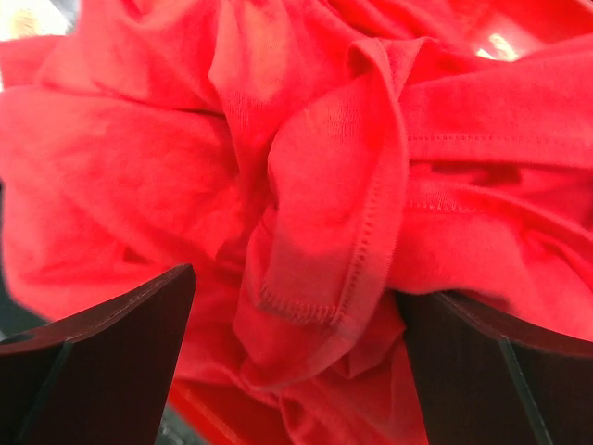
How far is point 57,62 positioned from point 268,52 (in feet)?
0.298

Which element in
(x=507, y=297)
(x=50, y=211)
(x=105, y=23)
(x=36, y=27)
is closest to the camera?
(x=507, y=297)

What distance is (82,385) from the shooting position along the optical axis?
73mm

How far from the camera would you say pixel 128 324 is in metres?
0.092

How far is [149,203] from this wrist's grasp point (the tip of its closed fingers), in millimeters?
74

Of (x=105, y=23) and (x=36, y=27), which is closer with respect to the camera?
(x=105, y=23)

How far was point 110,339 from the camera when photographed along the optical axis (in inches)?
3.28

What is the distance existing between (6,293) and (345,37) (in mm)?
299

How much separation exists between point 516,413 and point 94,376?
8.5cm

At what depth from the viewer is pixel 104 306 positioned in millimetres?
98

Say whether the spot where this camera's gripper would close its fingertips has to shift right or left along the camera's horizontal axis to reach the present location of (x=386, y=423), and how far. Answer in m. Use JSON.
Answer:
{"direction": "right", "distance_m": 0.033}

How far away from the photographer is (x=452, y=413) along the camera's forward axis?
9.5 centimetres

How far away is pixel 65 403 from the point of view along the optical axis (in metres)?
0.068

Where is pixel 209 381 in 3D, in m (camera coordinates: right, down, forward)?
(-0.041, 0.074, 0.173)

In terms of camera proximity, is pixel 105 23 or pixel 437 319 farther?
pixel 105 23

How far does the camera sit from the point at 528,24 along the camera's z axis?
18.8 centimetres

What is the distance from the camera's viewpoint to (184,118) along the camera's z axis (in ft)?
0.513

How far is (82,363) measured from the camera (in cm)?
7.3

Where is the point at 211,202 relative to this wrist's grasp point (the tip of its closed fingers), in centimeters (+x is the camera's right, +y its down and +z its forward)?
(-4.0, -3.1, 2.7)

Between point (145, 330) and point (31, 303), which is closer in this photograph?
point (145, 330)

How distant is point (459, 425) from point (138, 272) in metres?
0.144

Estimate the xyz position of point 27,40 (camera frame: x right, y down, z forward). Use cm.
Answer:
(-16.3, -11.3, 21.8)

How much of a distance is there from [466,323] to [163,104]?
138 mm

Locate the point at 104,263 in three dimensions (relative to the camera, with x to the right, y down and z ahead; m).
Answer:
(-0.089, 0.017, 0.167)

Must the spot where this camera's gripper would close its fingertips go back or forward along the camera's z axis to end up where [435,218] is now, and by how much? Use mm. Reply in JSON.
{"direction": "back", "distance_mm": 38}

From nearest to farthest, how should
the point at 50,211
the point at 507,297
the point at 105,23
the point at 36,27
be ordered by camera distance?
the point at 507,297
the point at 105,23
the point at 50,211
the point at 36,27

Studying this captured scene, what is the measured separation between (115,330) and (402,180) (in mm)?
85
